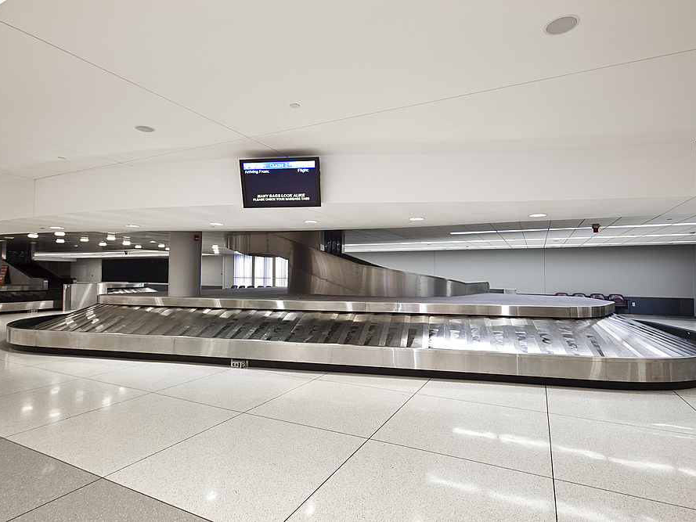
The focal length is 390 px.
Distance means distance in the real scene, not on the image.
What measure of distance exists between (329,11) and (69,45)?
204cm

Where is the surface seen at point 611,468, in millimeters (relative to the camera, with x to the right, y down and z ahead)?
(2215, 1745, 3194)

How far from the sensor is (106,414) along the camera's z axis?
15.0 feet

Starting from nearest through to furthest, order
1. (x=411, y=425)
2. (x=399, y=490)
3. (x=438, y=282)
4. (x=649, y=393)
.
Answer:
1. (x=399, y=490)
2. (x=411, y=425)
3. (x=649, y=393)
4. (x=438, y=282)

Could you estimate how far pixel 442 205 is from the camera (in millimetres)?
5835

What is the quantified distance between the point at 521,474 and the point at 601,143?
13.8ft

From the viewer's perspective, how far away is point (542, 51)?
2.98 metres

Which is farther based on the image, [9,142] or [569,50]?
[9,142]

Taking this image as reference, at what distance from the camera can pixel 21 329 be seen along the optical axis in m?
8.79

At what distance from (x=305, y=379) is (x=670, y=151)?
6.04m

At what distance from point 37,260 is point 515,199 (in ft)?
143

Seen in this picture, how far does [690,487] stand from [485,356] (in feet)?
10.2

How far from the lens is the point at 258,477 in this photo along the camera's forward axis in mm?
3068

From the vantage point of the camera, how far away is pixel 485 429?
405cm

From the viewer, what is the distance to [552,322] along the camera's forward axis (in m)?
6.90

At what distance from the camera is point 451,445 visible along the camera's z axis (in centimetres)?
366

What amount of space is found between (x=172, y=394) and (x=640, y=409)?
6.06m

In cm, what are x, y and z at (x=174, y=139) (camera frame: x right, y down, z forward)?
(-233, -163, 523)

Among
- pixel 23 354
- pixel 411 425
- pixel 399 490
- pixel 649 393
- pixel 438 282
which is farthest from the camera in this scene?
pixel 438 282

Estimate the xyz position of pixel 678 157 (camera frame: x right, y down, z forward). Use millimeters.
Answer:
(4257, -1330, 4872)

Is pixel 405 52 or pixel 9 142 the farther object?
pixel 9 142

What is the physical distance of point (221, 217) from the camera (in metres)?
7.30
